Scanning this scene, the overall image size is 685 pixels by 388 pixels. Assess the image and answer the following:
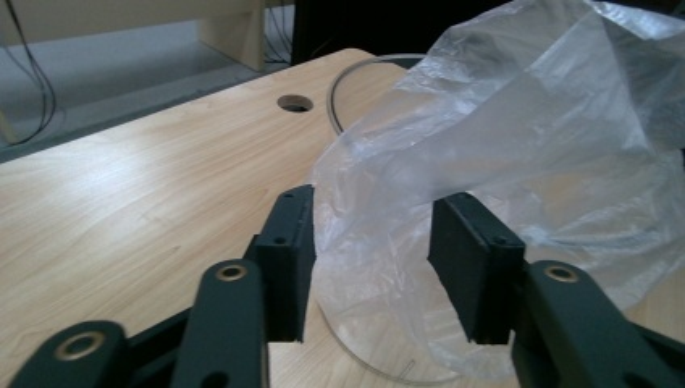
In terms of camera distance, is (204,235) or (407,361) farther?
(204,235)

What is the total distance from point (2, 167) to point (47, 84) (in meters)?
1.635

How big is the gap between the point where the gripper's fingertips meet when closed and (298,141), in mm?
312

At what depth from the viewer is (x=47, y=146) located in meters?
1.266

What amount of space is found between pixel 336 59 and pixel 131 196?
1.397 ft

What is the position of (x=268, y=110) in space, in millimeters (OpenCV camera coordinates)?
(-95, -108, 453)

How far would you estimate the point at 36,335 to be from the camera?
0.712 feet

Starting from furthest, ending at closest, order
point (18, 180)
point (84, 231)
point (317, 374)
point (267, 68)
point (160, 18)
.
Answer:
point (267, 68), point (160, 18), point (18, 180), point (84, 231), point (317, 374)

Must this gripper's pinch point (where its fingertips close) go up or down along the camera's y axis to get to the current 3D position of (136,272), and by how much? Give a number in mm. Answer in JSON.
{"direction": "down", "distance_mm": 50}

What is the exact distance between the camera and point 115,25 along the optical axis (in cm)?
133.4

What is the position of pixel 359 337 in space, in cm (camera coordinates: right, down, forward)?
(1.2, 10.1, 24.7)

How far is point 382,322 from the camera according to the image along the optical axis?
258 millimetres

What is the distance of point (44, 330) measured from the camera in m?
0.220

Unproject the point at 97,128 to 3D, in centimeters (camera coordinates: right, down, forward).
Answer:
(-97.4, -26.2, 138.4)

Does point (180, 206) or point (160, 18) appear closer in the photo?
point (180, 206)

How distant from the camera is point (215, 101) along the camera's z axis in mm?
453

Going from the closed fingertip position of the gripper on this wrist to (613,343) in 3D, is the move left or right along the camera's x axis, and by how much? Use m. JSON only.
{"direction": "right", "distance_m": 0.030}

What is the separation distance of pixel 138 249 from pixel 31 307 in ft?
0.229

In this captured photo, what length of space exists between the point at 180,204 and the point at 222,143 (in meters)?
0.100

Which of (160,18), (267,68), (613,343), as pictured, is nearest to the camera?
(613,343)

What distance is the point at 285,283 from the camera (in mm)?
75

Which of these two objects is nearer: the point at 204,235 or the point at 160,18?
the point at 204,235

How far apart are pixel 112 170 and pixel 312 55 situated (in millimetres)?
1424

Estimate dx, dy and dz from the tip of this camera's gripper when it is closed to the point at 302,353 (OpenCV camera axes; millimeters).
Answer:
(-36, 99, 120)

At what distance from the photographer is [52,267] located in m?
0.251

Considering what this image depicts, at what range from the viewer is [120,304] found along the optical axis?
23.9cm

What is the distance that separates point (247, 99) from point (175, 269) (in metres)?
0.273
